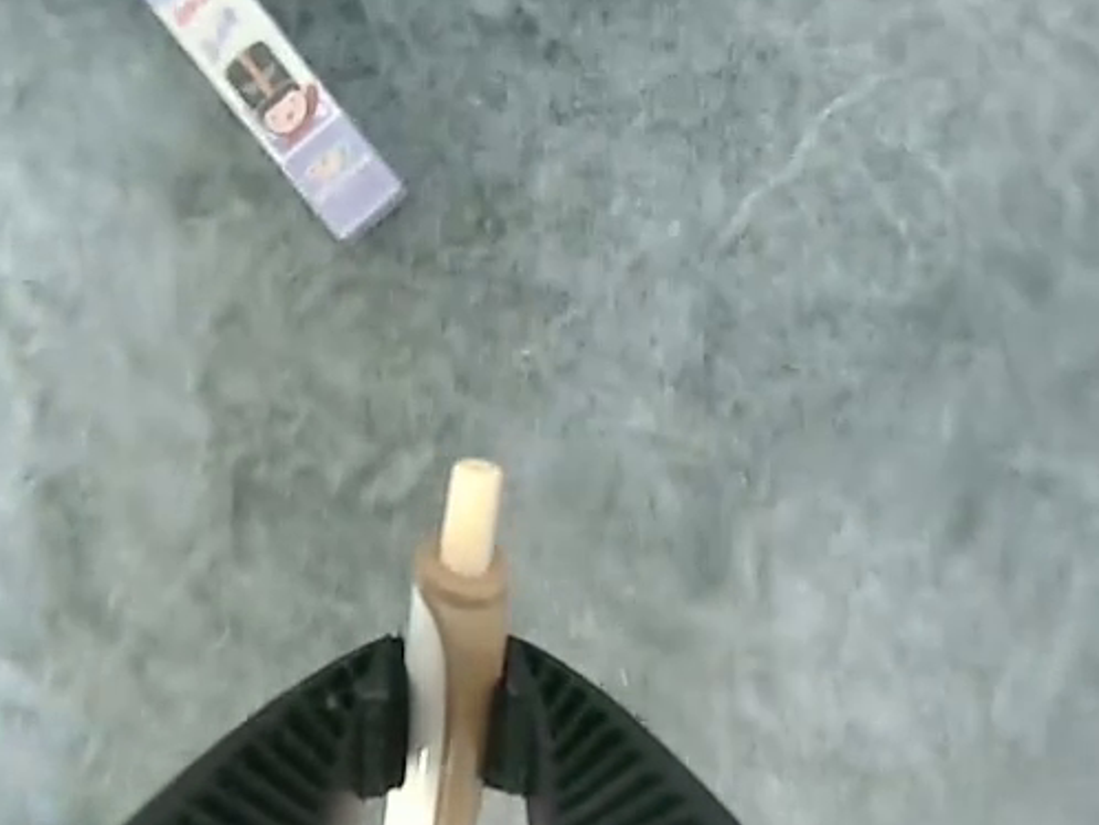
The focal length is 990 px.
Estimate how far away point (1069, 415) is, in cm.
21.2
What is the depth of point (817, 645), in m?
0.22
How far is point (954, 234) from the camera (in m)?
0.21
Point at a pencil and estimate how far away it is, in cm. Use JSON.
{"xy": [457, 629], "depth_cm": 12.3}
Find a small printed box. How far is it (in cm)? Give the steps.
Position in the image: (217, 18)
Opposite edges: (236, 116), (303, 62)
Size in pixels = sqrt((303 - 236)^2 + (116 - 62)^2) = 86 px
Real size ≈ 1.7 cm
Depth = focal length * real size / size in pixels = 990 * 1.7 / 86 = 19.6 cm
